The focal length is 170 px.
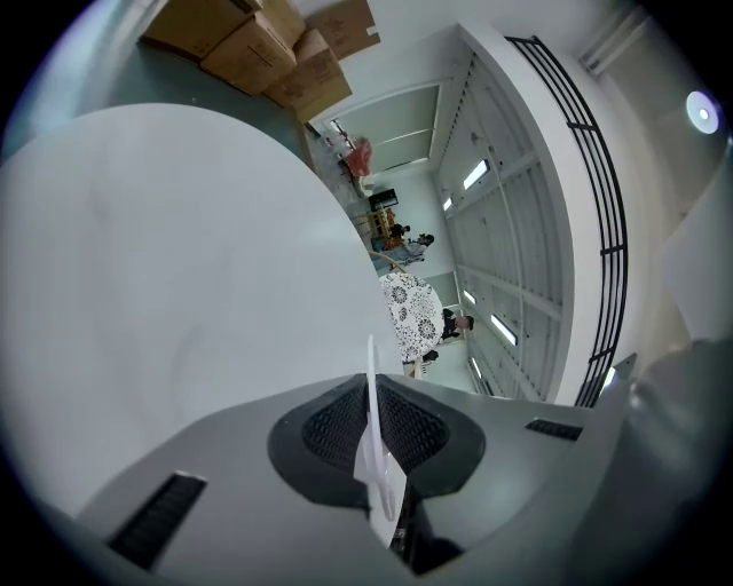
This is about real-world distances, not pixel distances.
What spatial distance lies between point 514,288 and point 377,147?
4.41 metres

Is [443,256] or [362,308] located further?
[443,256]

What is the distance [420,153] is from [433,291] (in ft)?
17.78

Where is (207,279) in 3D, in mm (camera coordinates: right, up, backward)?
(-90, 6, -76)

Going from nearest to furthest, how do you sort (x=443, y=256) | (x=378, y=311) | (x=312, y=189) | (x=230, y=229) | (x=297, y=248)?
(x=230, y=229) → (x=297, y=248) → (x=312, y=189) → (x=378, y=311) → (x=443, y=256)

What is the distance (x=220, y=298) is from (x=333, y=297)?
11.9 cm

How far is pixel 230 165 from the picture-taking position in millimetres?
89

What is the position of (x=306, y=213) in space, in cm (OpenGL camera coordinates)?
(-6.7, 8.3, -17.2)

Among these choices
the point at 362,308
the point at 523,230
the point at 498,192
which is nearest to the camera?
the point at 362,308

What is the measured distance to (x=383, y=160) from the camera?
422.1 centimetres

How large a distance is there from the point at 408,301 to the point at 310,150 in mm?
2906

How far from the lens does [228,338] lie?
8.1cm

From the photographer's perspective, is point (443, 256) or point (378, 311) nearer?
point (378, 311)

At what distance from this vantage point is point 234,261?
0.300ft

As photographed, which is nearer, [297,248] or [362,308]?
[297,248]

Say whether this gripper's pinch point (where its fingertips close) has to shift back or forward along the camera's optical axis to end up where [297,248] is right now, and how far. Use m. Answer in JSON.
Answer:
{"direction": "forward", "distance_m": 0.041}

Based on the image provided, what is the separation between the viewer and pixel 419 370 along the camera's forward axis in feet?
6.86

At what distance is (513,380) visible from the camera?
3.08 metres

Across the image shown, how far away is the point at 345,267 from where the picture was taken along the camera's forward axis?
0.763 ft

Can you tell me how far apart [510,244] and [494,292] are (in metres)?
1.45

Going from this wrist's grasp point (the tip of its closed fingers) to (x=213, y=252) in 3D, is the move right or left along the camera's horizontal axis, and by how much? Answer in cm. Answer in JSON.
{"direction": "left", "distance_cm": 9.9}

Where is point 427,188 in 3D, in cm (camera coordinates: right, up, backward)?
(200.5, 344.4, -514.7)

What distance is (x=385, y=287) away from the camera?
780mm

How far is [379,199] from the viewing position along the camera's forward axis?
5502mm

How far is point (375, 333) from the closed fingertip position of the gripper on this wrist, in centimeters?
16.5

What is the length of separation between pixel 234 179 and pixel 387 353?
31.7 cm

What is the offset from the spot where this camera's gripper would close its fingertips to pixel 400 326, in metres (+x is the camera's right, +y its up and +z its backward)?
(0.136, -0.109, -0.643)
